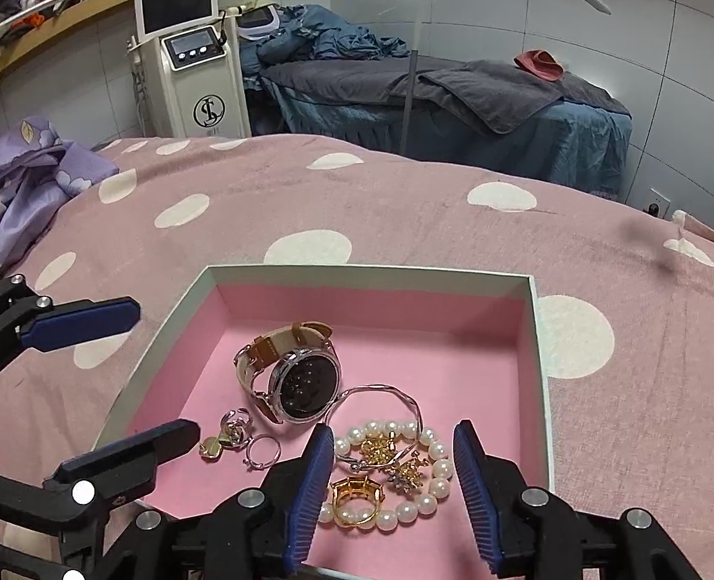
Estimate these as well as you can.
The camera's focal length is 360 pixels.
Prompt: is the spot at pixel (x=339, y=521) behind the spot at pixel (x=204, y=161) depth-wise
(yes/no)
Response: no

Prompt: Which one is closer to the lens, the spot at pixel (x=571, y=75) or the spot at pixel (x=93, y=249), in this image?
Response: the spot at pixel (x=93, y=249)

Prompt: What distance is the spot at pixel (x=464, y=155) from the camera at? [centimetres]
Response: 75.7 cm

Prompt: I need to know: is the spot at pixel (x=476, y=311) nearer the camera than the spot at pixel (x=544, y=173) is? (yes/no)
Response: yes

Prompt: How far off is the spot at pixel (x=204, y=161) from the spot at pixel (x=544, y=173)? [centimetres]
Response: 68.2 cm

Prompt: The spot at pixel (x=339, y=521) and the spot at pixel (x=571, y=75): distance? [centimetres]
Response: 110.4 cm

